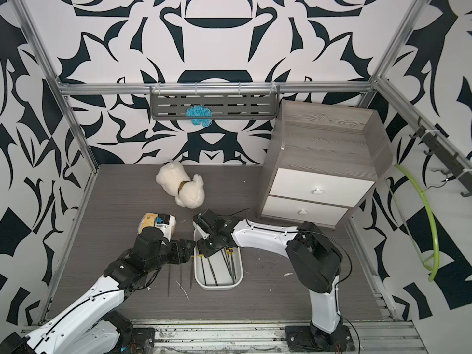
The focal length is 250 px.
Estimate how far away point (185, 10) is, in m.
0.763
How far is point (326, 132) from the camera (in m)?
0.910
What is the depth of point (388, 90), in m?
0.849
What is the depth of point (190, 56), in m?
0.873
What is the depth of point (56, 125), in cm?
96.6
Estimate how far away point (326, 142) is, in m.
0.867
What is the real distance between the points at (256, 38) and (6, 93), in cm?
79.2
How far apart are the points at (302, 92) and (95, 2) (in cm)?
77.7
